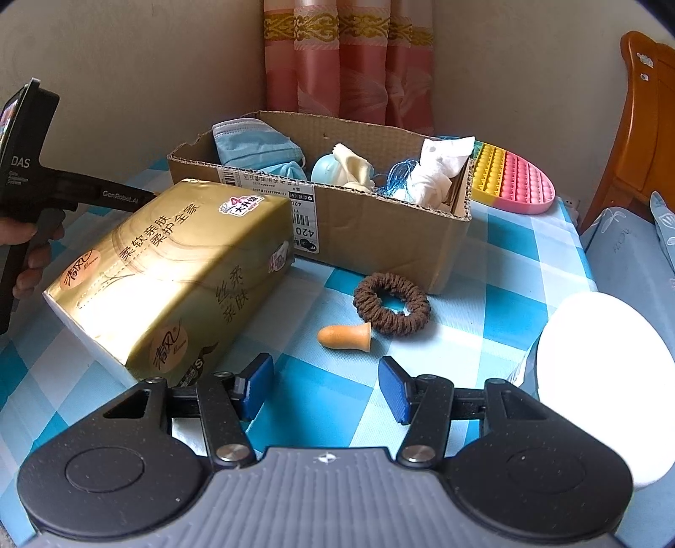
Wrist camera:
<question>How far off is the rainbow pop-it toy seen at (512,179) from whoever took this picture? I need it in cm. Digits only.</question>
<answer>33.4</answer>
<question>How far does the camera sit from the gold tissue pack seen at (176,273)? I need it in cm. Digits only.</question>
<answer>13.3</answer>
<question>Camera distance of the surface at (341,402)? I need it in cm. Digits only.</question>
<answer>15.6</answer>
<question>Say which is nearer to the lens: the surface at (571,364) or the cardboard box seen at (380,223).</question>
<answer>surface at (571,364)</answer>
